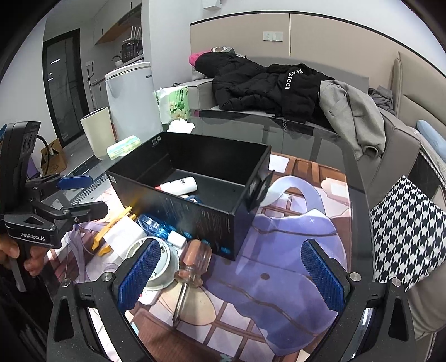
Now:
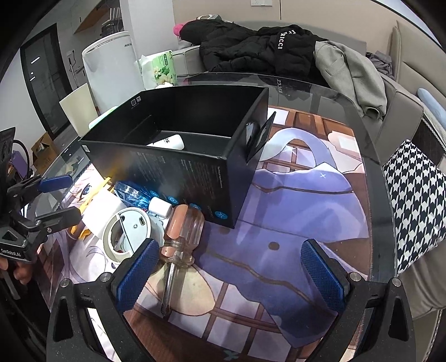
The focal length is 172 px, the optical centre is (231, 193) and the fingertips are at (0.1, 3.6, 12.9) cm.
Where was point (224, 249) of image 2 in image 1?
[226, 276]
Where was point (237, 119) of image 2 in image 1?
[243, 172]
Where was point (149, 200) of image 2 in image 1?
[168, 233]
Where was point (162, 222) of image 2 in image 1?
[177, 251]
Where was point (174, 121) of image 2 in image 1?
[189, 163]
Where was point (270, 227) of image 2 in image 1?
[263, 261]
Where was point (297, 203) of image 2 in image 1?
[287, 243]
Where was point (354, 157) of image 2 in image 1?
[342, 202]
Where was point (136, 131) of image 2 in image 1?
[154, 167]
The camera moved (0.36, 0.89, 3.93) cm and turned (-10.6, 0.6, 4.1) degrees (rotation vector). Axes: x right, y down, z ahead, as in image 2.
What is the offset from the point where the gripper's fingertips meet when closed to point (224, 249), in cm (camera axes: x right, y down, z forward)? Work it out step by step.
Match in image 1: (226, 276)
Lens distortion: small
Without the rotation = (226, 276) rotated by (10.6, -0.6, -4.1) degrees = (229, 240)
Parallax in y = 240 − 249 = -9 px, too small to triangulate
Estimated depth ≈ 12.7 cm
Right of the camera ≈ -0.5 cm
Down from the camera ≈ 4.4 cm
From the fingertips = (right, down, depth) − fingertips = (-0.5, 4.4, 12.7) − (0.1, 3.6, 12.9) = (-0.6, 0.8, -0.2) cm
Between the fingers? yes
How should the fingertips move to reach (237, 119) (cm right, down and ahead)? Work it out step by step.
Match in image 1: (243, 172)
Lens distortion: too large to triangulate
Estimated depth ≈ 18.6 cm
Right of the camera ≈ 0.7 cm
Down from the camera ≈ -8.6 cm
From the fingertips = (right, down, depth) − fingertips = (0.7, -8.6, 18.6) − (0.1, 3.6, 12.9) = (0.6, -12.2, 5.7) cm
Between the fingers? no
